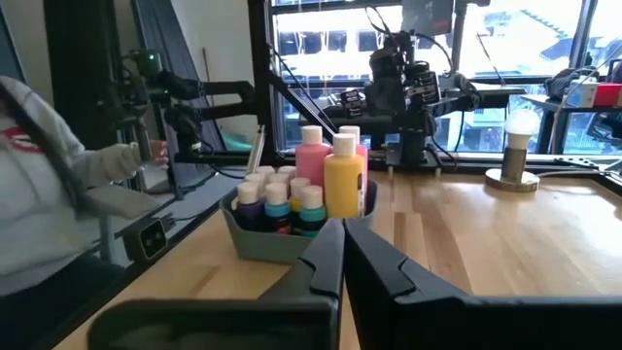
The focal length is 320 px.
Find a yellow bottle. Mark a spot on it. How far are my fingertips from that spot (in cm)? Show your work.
Where the fingertips would meet: at (347, 229), depth ≈ 10.9 cm
Yellow bottle: at (344, 161), depth ≈ 36.8 cm
Forward = object depth - fingertip depth = 36.8 - 10.9 = 25.9 cm
Right of the fingertips ≈ 2.2 cm
Down from the fingertips ≈ -3.4 cm
Distance = sqrt(forward^2 + right^2 + down^2) = sqrt(25.9^2 + 2.2^2 + (-3.4)^2) = 26.2 cm
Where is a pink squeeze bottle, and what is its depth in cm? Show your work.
Location: (312, 151)
Opposite edges: (307, 177), (318, 126)
Apparent size = sqrt((318 - 307)^2 + (177 - 126)^2) = 52 px
Real size ≈ 7.1 cm
Depth = focal length * real size / apparent size = 320 * 7.1 / 52 = 43.7 cm
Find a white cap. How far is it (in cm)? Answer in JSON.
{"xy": [312, 191], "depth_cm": 39.0}
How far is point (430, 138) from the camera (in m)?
0.77
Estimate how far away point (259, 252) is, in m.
0.39
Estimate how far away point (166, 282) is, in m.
0.36
